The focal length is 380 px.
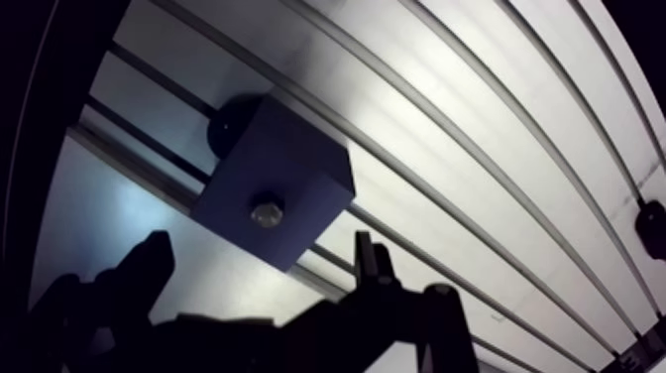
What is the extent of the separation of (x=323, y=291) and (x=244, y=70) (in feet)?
0.669

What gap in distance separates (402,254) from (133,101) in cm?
26.0

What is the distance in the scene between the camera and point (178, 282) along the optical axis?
331 mm

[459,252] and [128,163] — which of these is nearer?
[128,163]

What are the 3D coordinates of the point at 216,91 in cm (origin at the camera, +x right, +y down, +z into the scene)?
(-8.1, -7.6, 25.9)

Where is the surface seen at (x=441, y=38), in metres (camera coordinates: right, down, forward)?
(0.081, -0.114, 0.248)

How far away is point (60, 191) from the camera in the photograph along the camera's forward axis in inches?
11.00

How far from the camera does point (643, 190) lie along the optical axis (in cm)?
30.6

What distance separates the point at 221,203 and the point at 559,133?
10.71 inches

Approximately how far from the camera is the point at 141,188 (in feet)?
0.922

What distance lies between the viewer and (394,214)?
312mm

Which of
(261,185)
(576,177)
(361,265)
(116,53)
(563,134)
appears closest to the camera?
(361,265)

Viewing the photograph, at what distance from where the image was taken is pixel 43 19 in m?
0.971

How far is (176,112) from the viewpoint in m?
0.265

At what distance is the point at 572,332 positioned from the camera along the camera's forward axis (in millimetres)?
412

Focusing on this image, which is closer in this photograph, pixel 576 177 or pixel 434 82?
pixel 434 82

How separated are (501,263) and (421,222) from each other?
10.4 cm

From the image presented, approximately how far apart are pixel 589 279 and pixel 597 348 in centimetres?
18.8

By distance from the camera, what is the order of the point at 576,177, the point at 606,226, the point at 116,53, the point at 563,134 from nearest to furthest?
the point at 116,53 < the point at 563,134 < the point at 576,177 < the point at 606,226

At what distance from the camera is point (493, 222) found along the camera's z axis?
12.55 inches

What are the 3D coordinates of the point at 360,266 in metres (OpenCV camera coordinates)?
(0.011, 0.026, 0.138)

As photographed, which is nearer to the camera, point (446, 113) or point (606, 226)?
point (446, 113)

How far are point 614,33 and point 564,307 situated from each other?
1.065ft
